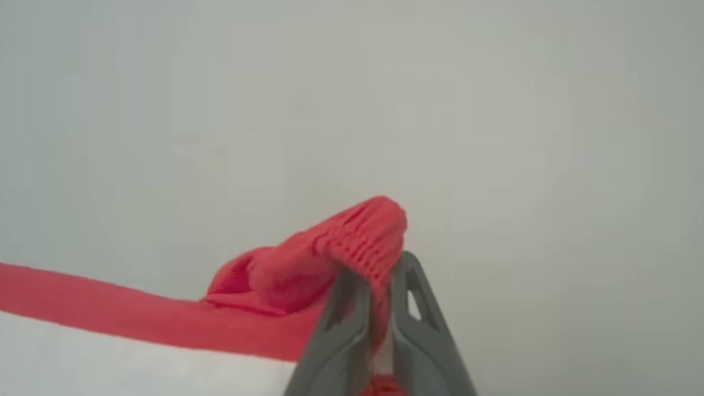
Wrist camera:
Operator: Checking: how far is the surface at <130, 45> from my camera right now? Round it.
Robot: Approximately 49 centimetres.
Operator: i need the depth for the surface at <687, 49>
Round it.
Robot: The camera is 29 centimetres from the surface at <687, 49>.
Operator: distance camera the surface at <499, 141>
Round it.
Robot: The surface at <499, 141> sits about 37 centimetres away.
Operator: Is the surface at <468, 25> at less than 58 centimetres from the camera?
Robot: Yes
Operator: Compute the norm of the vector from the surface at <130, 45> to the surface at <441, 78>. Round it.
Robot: The distance is about 33 centimetres.
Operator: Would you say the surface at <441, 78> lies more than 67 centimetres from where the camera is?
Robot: No
